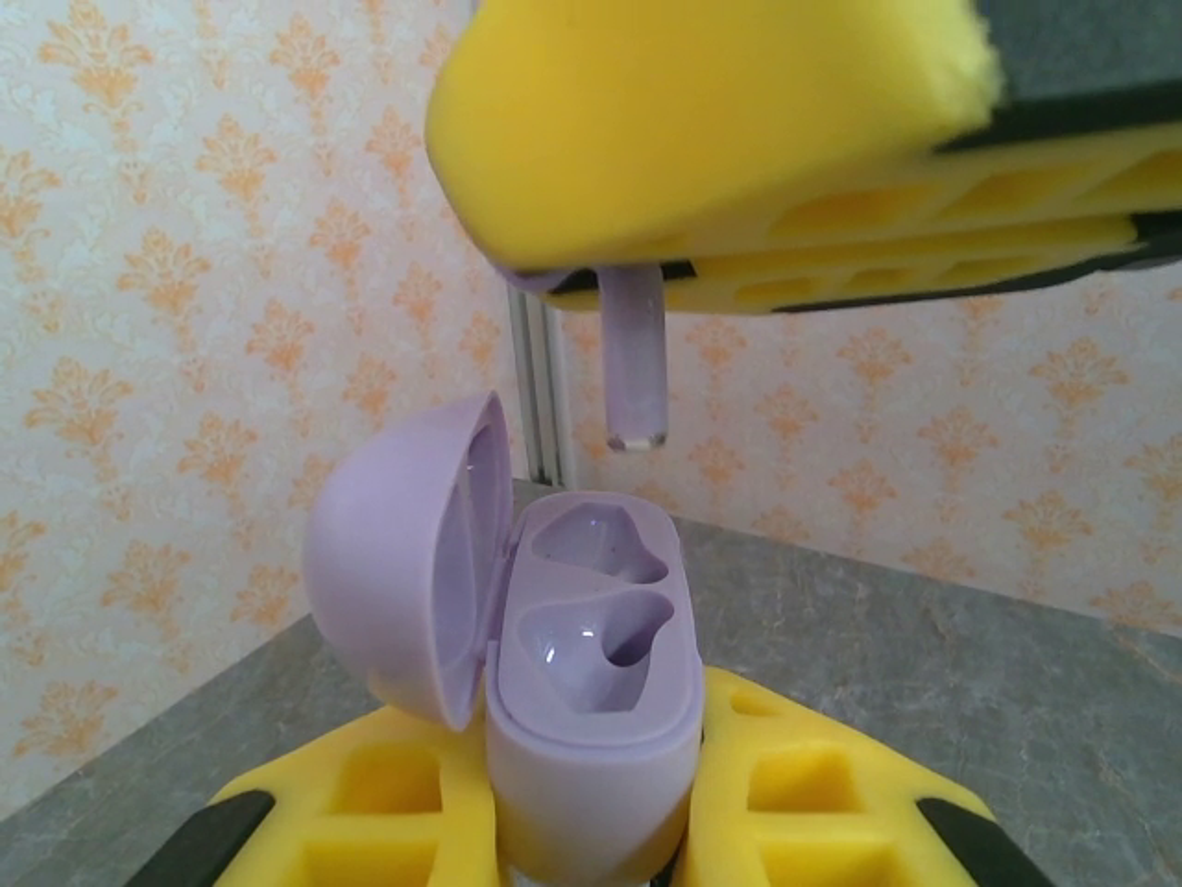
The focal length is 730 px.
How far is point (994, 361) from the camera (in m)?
0.548
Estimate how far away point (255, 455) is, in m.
0.535
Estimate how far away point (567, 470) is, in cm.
81.7
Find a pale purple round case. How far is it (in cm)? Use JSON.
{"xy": [564, 601], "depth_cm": 7.3}
